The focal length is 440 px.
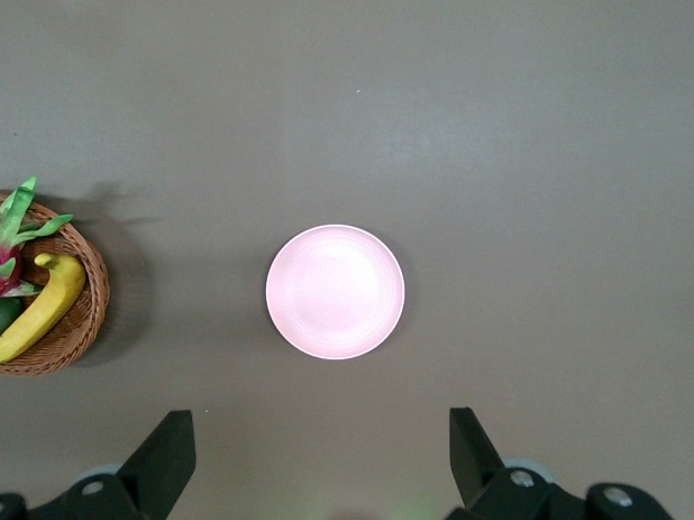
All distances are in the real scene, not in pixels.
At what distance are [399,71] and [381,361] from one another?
41.8cm

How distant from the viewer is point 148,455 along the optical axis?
0.119m

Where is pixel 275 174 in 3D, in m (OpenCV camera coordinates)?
(-0.101, -0.121, 0.617)

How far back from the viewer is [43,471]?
0.688 meters

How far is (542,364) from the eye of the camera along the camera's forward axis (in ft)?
2.165

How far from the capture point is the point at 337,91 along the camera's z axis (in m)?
0.599

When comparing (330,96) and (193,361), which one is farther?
(193,361)

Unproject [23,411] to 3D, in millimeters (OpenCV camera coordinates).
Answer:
(-503, 236, 673)

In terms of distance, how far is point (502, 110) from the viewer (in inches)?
23.70

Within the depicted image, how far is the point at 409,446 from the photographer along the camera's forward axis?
26.82 inches

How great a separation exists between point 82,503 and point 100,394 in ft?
2.205

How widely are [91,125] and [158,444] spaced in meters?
0.619

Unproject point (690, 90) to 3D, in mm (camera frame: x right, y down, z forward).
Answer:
(479, -237, 596)

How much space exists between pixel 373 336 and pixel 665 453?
511mm

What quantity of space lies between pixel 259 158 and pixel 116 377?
0.401m

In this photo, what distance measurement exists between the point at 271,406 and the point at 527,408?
0.398 meters

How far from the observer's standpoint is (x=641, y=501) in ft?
0.302

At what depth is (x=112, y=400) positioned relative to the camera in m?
0.670

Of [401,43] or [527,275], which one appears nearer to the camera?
[401,43]

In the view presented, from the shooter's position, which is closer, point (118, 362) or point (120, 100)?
point (120, 100)

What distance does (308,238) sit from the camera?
0.616 metres
